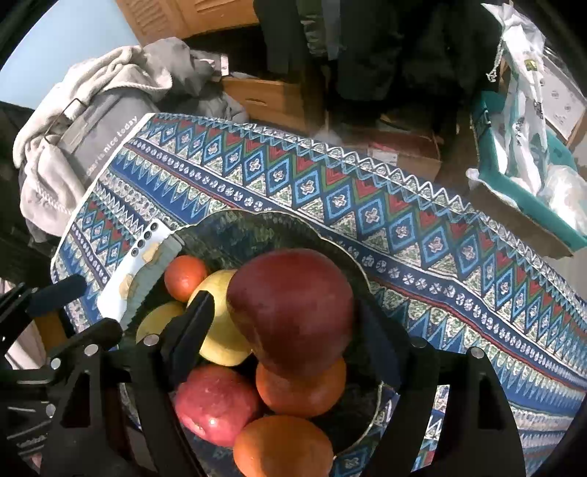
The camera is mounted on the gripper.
How far away from the viewer does the orange located at (x=301, y=389) sit? [mm] Number only. 121
In terms of distance to the camera, which is greater: the pale blue phone located at (x=136, y=272) or the dark red apple located at (x=290, y=308)? pale blue phone
In terms of distance from the camera, by what margin does the spot at (x=229, y=113) exceed the spot at (x=418, y=137)? [mm] Number only. 206
quick q: the dark scalloped plate located at (x=257, y=224) under 400 mm from the cam? True or false? true
From the camera's point of view, which is nearer: the spot at (x=152, y=221) or the spot at (x=197, y=94)? spot at (x=152, y=221)
For this image, determine the depth of the spot at (x=206, y=359). [mm] Number only. 160
